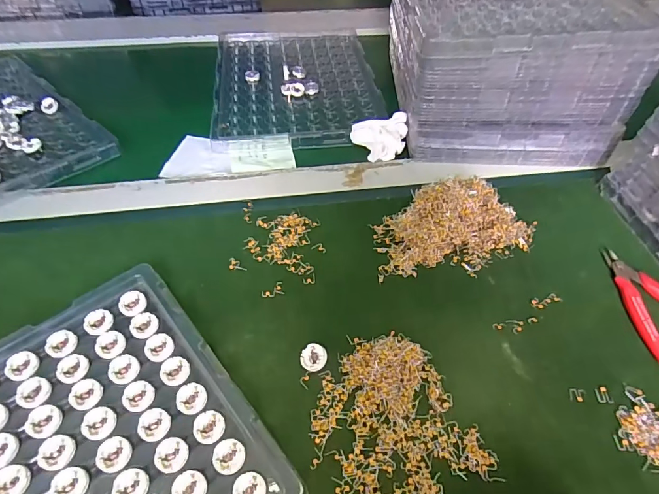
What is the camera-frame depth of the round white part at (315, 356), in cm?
34.9
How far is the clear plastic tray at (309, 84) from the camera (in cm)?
66.7
